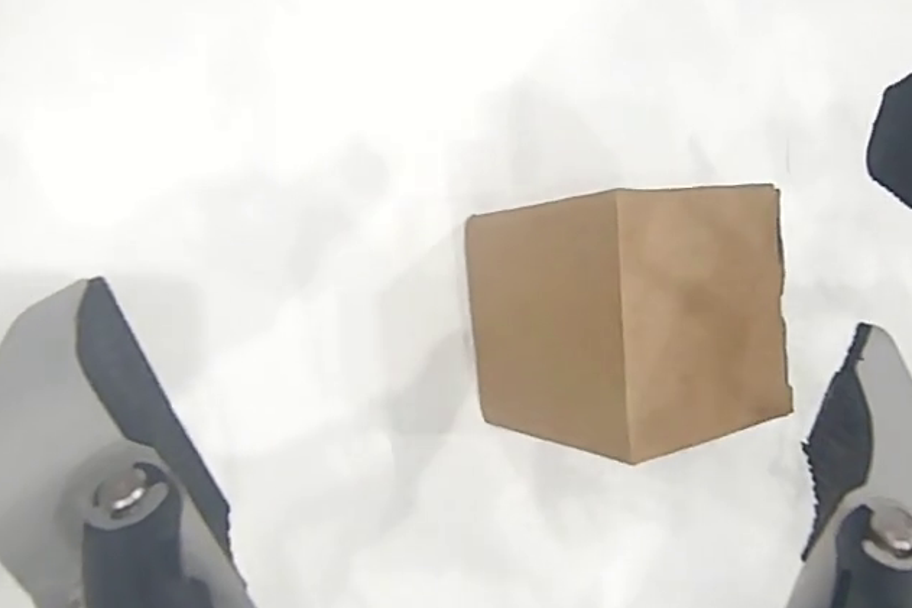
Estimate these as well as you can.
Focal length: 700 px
how wide would u say the carton is
A rough figure will do. Tell me briefly.
Answer:
Somewhere near 11 centimeters.
Where along the depth axis is the carton, counting from the camera? A rough figure will do. Tell me briefly.
Answer:
Depth: 20 centimeters.
